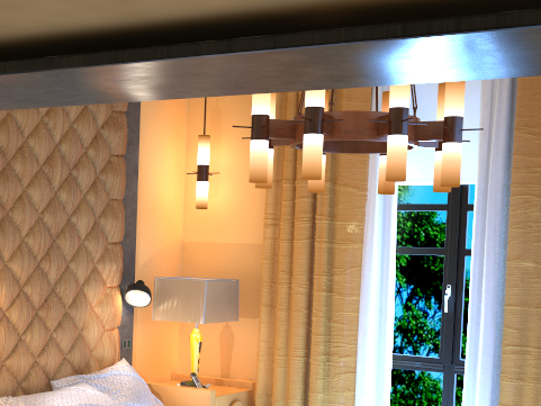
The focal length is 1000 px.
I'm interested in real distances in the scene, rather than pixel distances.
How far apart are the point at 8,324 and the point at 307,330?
2175 mm

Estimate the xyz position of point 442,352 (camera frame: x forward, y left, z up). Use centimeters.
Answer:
(691, -117, -102)

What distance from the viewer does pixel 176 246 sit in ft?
24.6

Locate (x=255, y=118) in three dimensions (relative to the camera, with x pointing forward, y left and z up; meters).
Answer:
(4.80, 0.07, 0.39)

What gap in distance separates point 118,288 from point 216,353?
1087mm

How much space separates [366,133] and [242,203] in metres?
2.79

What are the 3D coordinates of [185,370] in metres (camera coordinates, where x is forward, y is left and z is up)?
(7.50, 0.64, -1.27)

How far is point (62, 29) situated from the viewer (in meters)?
2.75

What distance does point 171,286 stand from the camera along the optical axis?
6.80 metres

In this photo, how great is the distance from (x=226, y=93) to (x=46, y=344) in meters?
3.28

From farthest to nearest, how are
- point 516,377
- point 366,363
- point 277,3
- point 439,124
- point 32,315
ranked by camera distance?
point 366,363 → point 516,377 → point 32,315 → point 439,124 → point 277,3

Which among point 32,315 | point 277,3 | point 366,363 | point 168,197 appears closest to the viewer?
point 277,3

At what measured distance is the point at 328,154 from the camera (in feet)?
22.6

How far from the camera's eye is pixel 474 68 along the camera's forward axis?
2740mm

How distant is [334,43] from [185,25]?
44cm

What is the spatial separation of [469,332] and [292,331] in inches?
46.3

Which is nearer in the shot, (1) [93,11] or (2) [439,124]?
(1) [93,11]

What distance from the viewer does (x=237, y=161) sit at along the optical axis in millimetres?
7416

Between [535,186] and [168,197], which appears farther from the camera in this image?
[168,197]

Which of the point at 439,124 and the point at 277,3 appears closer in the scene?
the point at 277,3

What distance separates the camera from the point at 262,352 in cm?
700

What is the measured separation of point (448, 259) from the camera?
6.91 meters

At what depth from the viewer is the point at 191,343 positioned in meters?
6.93
